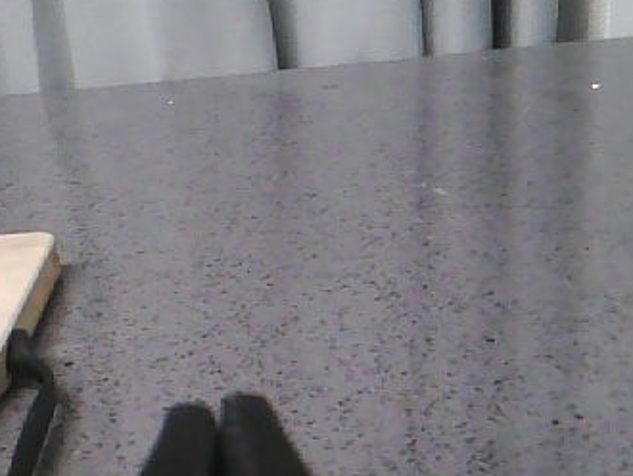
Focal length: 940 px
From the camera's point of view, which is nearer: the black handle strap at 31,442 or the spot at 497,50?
The black handle strap at 31,442
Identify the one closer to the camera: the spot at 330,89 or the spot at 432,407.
The spot at 432,407
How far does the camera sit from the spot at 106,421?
0.292 metres
